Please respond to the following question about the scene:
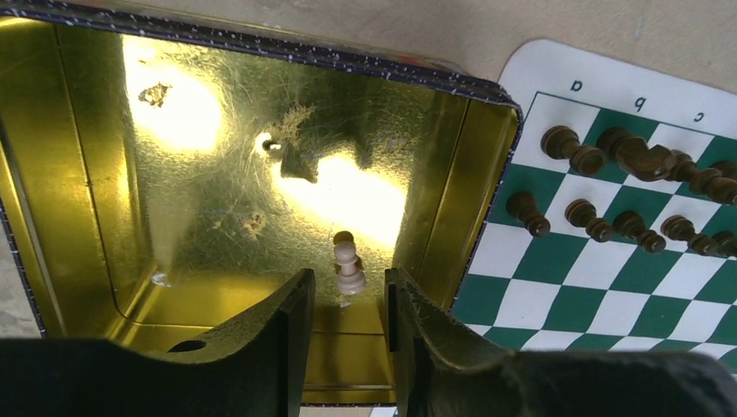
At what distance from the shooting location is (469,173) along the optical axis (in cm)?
16.2

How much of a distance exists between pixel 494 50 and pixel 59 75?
17.6 centimetres

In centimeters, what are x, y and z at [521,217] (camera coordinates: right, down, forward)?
(7.9, 0.3, 20.0)

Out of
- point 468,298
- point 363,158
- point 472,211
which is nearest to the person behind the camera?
point 472,211

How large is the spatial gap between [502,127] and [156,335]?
214 mm

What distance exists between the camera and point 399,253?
0.695ft

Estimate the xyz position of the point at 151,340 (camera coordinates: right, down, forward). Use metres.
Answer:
(-0.125, 0.073, 0.208)

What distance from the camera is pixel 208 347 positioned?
0.229ft

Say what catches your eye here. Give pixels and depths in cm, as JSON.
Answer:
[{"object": "standing light pawn", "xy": [349, 266], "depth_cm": 20.0}, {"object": "gold tin", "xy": [104, 175], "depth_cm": 16.9}]

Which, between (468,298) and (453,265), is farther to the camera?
(468,298)

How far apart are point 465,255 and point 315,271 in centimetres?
9.2

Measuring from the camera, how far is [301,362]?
0.114 m

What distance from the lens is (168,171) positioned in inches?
6.80

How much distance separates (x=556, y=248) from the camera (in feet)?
0.746

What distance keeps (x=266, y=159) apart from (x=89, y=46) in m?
0.078

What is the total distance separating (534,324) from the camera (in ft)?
0.844

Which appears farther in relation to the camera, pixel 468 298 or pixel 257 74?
pixel 468 298

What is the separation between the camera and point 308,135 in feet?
0.562
